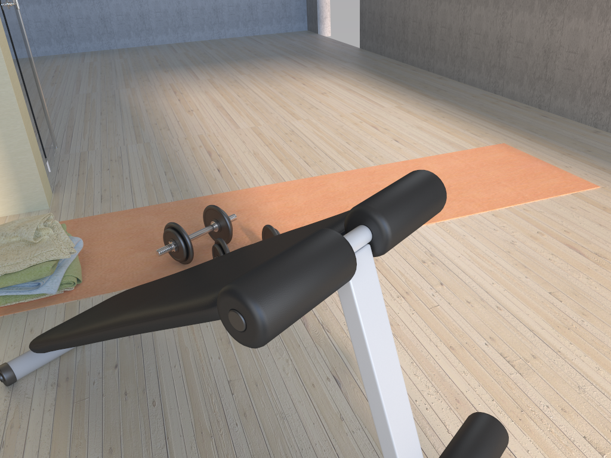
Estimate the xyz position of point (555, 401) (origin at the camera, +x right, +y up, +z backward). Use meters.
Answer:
(0.65, -0.45, -1.38)

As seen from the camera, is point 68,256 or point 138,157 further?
point 138,157

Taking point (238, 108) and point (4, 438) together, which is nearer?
point (4, 438)

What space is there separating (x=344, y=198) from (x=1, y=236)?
1457 millimetres

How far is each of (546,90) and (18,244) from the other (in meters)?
3.35

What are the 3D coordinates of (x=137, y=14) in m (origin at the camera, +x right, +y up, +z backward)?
(-2.25, 2.87, -7.08)

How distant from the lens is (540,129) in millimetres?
3346

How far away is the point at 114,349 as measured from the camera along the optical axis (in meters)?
1.65

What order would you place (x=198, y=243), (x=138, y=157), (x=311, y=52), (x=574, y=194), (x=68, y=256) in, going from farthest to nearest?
(x=311, y=52), (x=138, y=157), (x=574, y=194), (x=198, y=243), (x=68, y=256)

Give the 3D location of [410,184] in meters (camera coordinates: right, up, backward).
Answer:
(0.16, 0.07, -0.82)

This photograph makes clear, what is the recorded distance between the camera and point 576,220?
2250mm

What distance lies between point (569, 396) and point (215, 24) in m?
7.18

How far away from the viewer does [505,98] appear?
4033 mm

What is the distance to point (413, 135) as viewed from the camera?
3360mm

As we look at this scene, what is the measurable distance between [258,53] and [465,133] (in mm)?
3696

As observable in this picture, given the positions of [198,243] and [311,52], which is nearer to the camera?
[198,243]

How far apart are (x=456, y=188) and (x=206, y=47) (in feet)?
17.2

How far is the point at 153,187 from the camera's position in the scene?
2.80 metres

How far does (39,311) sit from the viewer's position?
72.9 inches

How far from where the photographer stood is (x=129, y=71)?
5707 millimetres

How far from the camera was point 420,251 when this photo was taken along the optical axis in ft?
6.84

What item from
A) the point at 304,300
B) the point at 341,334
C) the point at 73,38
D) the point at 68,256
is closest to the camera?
the point at 304,300

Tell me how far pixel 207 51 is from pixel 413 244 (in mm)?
5290
